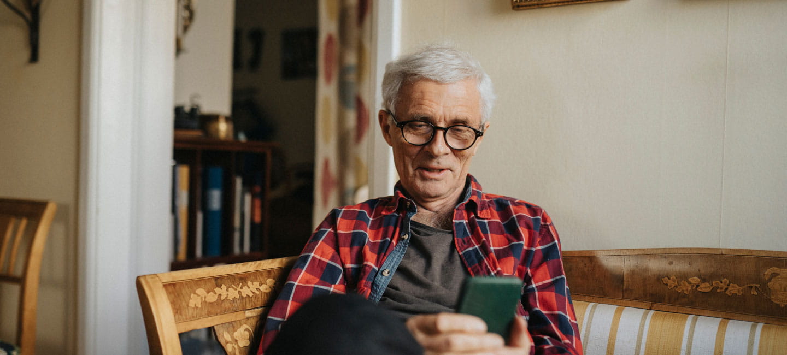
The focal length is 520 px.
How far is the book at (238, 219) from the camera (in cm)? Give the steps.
Endpoints: (238, 175), (236, 254)
Actual span: about 39.5 cm
Span in pixels = sqrt((238 - 236)^2 + (254 - 175)^2) = 79 px
Depth = focal length * actual span / span in pixels = 520 * 39.5 / 79 = 260.0 cm
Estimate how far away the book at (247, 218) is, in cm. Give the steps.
Endpoints: (247, 190), (246, 254)
Actual span: about 32.0 cm
Span in pixels = sqrt((247 - 246)^2 + (254 - 190)^2) = 64 px
Depth = focal length * actual span / span in pixels = 520 * 32.0 / 64 = 260.0 cm
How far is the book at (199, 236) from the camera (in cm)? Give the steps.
Endpoints: (199, 210), (198, 258)
Actual span: about 22.5 cm
Span in pixels = sqrt((199 - 198)^2 + (258 - 210)^2) = 48 px
Depth = focal length * actual span / span in pixels = 520 * 22.5 / 48 = 243.8 cm
